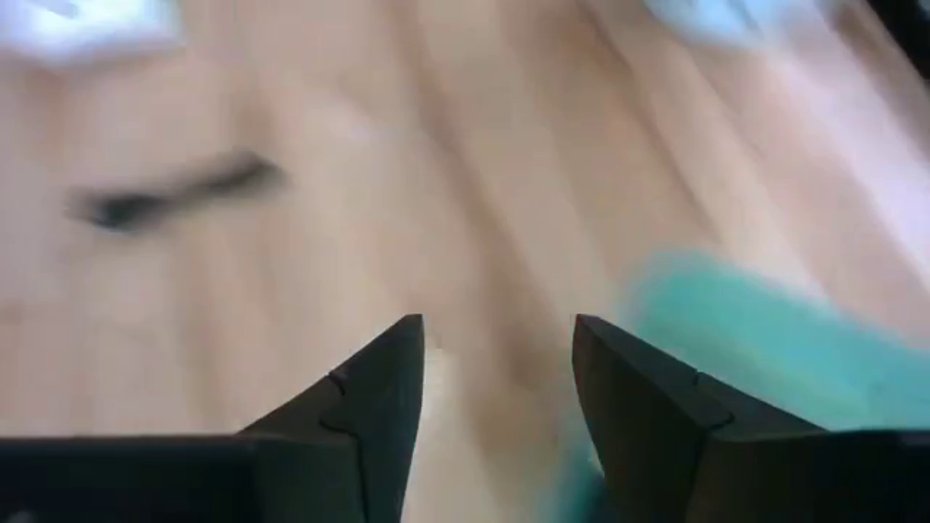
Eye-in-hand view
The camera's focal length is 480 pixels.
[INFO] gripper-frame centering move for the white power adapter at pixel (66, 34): Left 10.0 inches; up 3.3 inches.
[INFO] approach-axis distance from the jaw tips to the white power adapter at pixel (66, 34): 8.8 inches.
